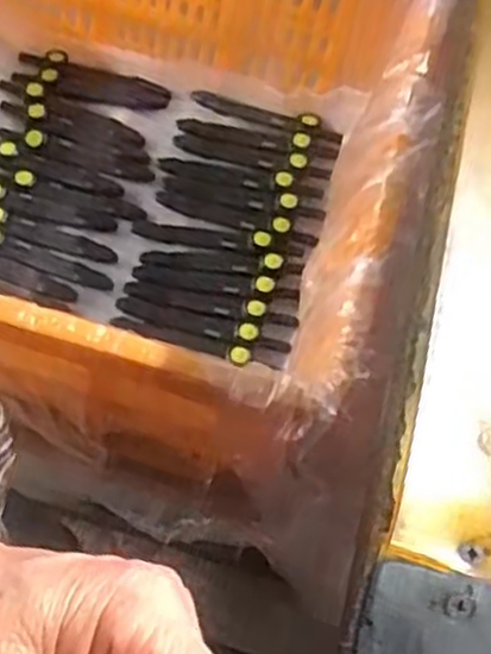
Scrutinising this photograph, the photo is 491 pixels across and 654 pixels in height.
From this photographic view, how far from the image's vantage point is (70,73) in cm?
76.8

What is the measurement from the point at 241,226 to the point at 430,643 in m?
0.47

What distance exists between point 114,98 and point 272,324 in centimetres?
25.9

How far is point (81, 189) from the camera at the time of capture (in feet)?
2.28

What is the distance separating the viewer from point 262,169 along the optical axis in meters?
0.72

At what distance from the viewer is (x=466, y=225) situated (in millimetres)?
334

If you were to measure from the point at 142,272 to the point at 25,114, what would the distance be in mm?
187

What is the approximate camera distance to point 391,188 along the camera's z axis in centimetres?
52.0

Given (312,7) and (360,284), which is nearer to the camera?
(360,284)

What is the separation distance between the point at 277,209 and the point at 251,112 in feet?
0.34

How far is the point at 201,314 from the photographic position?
652 millimetres

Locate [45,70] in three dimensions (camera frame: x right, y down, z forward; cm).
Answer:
(-17.7, -22.0, 76.2)

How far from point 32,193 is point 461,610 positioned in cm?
53.2

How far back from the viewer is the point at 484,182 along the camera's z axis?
1.132 ft

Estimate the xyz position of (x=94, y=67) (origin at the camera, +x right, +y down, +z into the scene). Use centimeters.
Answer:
(-13.6, -22.4, 77.4)

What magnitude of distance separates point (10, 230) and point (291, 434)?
1.084 ft

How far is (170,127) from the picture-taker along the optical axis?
2.427ft

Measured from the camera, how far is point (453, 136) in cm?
36.5

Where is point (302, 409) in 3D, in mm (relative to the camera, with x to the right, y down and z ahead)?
(28, 44, 447)
